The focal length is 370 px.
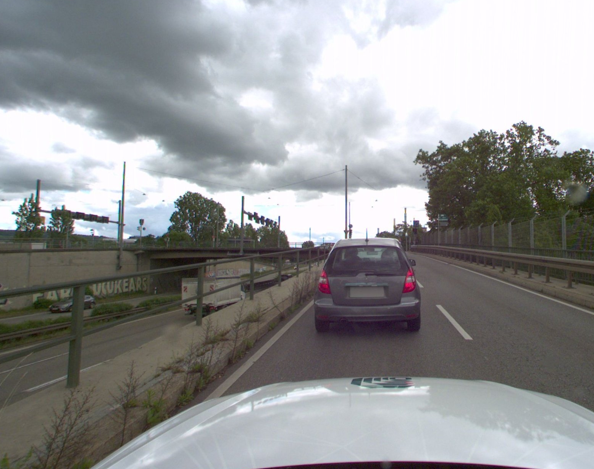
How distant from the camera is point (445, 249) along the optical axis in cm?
2561

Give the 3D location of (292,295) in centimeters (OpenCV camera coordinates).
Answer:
(2, 151, 958)

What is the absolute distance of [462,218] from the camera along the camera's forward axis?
34.5m

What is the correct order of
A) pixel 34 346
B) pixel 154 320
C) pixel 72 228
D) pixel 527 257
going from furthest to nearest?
pixel 72 228 → pixel 154 320 → pixel 34 346 → pixel 527 257

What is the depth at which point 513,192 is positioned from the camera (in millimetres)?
29139

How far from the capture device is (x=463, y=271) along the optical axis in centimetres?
1593

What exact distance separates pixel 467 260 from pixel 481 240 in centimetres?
165

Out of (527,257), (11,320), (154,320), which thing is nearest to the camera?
(527,257)

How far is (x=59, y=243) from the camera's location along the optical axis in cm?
5909

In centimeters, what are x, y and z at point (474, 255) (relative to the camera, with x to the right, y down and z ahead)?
(1083, 129, 2068)

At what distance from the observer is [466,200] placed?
34454 mm

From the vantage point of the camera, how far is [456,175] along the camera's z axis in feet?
104

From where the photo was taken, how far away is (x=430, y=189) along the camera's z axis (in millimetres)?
41366

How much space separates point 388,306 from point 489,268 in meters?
12.1

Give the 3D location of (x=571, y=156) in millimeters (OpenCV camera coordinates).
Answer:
(42169, -11953, 49179)

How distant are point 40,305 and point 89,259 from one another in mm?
8615

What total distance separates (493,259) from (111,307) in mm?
27154

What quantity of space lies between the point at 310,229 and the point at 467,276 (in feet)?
145

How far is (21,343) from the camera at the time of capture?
23548 millimetres

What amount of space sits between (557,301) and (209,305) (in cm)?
2438

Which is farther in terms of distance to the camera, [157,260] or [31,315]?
[157,260]

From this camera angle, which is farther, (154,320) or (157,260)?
(157,260)
